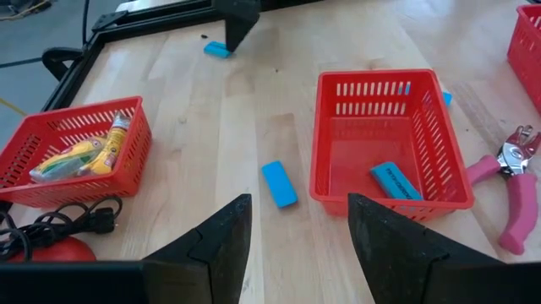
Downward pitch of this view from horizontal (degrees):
51
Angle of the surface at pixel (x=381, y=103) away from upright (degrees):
8
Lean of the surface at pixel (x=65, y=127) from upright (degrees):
13
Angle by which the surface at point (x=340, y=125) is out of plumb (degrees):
87
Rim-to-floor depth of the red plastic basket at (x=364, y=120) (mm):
57
